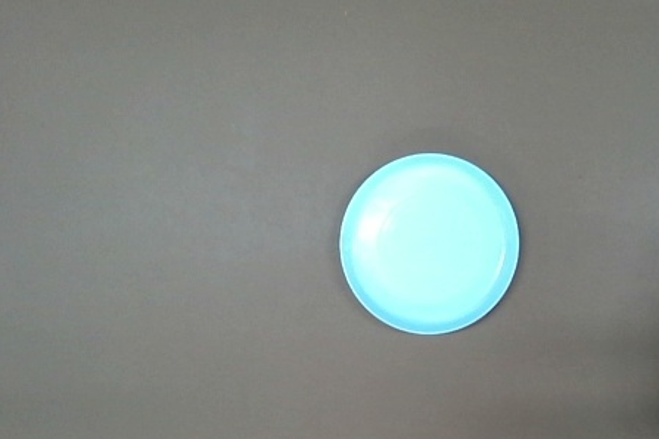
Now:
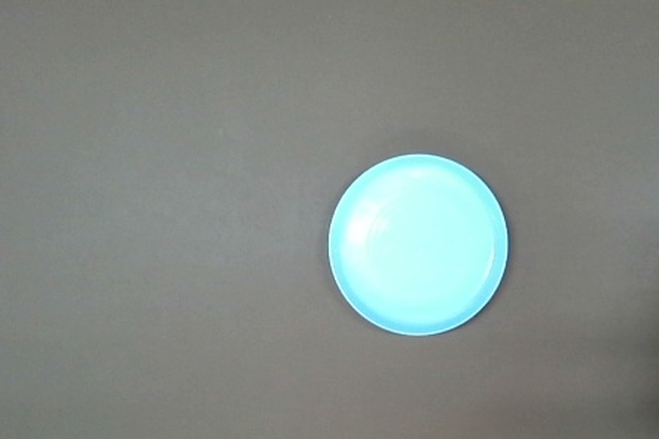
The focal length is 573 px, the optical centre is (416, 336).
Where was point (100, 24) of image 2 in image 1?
[116, 16]
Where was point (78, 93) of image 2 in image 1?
[92, 85]
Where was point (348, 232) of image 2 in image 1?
[359, 229]
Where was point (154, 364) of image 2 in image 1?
[162, 358]
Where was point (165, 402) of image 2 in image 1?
[173, 396]
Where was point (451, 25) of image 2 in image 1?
[467, 25]
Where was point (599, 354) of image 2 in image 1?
[607, 356]
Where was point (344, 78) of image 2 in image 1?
[358, 76]
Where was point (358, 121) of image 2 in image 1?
[372, 119]
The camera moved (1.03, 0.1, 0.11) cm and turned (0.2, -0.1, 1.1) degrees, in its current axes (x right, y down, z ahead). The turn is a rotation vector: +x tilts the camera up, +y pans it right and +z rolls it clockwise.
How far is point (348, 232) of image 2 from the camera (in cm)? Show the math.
In image 1: (359, 229)
Lens distortion: small
Corrected for the turn = (359, 229) rotated by (-0.2, 0.1, -1.1) degrees = (358, 232)
Parallax in x = 358 - 348 = 10 px
Pixels from centre = 358 - 416 = -58 px
Depth = (focal length · move right - pixels from centre · move ahead) / parallax = (573 · 1.03 - (-58) · 0.11) / 10 = (590.19 - (-6.38)) / 10 = 596.57 / 10 = 59.7 cm
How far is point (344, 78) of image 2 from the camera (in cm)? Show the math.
In image 1: (358, 76)
Lens distortion: small
Corrected for the turn = (358, 76) rotated by (-0.2, 0.1, -1.1) degrees = (354, 80)
Parallax in x = 354 - 344 = 10 px
Pixels from centre = 354 - 416 = -62 px
Depth = (focal length · move right - pixels from centre · move ahead) / parallax = (573 · 1.03 - (-62) · 0.11) / 10 = (590.19 - (-6.82)) / 10 = 597.01 / 10 = 59.7 cm
